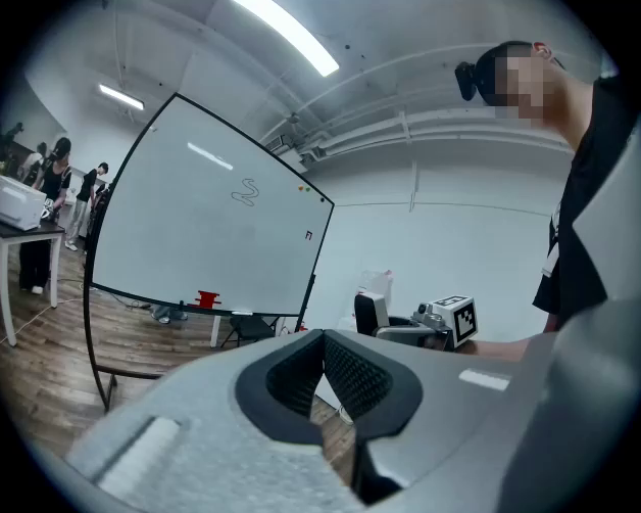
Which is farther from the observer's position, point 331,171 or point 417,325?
point 331,171

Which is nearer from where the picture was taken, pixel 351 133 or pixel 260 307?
pixel 260 307

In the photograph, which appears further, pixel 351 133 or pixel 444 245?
pixel 351 133

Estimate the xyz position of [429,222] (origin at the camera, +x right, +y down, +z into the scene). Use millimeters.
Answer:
(1069, -337, 1311)

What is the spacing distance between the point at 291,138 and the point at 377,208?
200.6 centimetres

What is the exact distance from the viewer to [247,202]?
0.723m

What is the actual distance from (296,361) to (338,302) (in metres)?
1.651

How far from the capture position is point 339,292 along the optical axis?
5.511 ft

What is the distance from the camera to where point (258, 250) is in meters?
0.810

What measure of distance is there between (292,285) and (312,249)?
28.9cm

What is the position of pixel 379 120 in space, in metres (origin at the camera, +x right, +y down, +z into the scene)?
(0.720, -1.688, 1.461)

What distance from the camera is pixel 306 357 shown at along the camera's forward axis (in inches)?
3.34

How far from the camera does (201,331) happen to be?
61.07 inches

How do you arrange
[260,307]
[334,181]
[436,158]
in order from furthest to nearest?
[334,181] → [436,158] → [260,307]

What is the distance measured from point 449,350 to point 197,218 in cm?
90.0

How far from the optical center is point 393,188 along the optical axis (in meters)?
1.648

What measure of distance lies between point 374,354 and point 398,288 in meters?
1.452

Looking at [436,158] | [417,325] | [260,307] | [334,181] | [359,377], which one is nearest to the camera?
[359,377]

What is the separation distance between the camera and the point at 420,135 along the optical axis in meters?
1.189

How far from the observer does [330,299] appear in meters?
1.727

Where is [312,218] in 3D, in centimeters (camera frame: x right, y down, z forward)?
(-5.4, -26.8, 105.4)

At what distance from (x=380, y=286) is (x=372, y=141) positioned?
1.651 metres

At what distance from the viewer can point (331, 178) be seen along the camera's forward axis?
2390 mm
